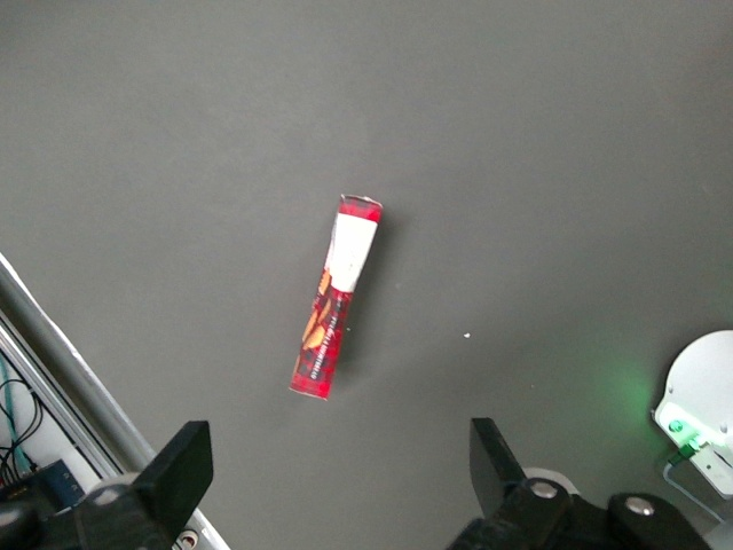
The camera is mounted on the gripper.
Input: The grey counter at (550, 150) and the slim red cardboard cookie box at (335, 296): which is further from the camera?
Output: The grey counter.
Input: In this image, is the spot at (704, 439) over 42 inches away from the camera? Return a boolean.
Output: False
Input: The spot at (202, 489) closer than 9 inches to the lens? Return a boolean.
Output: True
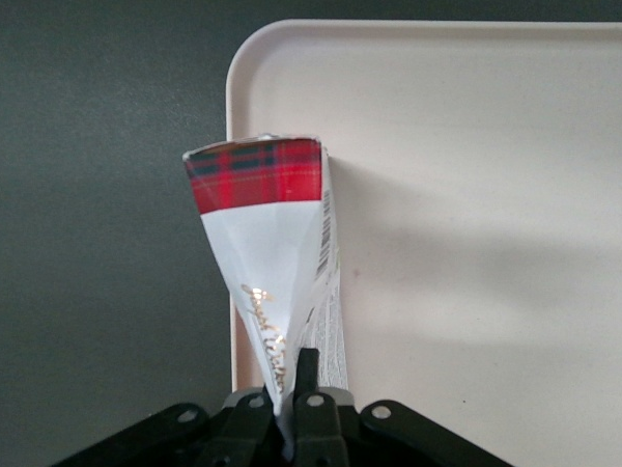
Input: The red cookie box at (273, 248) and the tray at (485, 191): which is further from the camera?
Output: The tray.
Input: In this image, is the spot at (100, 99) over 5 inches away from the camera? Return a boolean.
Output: True
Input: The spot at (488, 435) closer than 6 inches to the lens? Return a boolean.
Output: False
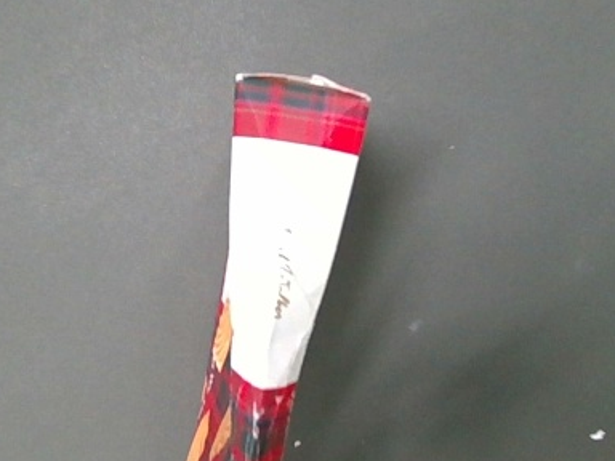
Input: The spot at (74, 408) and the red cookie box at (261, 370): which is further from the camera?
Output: The spot at (74, 408).
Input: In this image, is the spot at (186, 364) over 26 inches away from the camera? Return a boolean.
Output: False
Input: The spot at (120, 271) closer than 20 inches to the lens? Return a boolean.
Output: True
